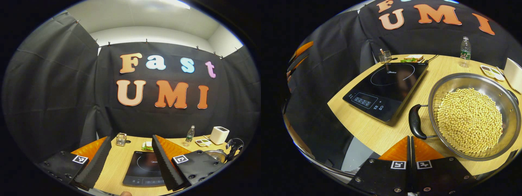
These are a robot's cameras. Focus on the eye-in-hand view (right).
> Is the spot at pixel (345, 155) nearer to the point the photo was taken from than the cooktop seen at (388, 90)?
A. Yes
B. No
B.
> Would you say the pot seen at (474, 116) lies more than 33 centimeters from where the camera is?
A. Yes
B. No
B.
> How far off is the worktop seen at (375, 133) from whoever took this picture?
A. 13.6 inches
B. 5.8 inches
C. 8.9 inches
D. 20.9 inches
C.
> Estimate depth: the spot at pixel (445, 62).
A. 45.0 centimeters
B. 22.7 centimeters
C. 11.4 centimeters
A.
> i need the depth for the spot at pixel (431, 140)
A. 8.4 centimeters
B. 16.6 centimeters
B.
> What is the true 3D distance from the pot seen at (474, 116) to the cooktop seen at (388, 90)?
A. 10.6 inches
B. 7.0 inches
A.
